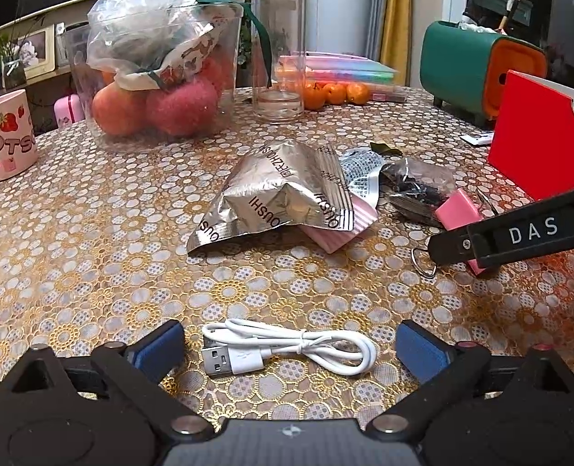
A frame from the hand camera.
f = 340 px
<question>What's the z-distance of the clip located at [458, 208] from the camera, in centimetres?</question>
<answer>The camera is 18.7 centimetres from the clip located at [458, 208].</answer>
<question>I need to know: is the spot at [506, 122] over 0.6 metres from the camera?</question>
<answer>No.</answer>
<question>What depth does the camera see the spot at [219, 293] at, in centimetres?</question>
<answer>Somewhere near 18.2 centimetres.</answer>
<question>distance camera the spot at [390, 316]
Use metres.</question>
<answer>That's 0.169 metres.</answer>
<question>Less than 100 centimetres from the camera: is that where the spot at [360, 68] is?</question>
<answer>Yes.</answer>
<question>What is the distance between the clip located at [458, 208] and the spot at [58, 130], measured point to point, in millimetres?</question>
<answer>I get 551 millimetres.</answer>
